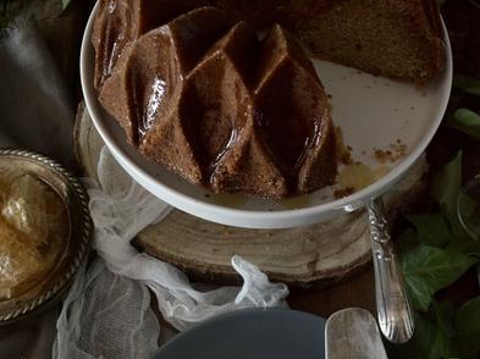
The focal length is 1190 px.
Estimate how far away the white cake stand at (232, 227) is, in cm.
82.7
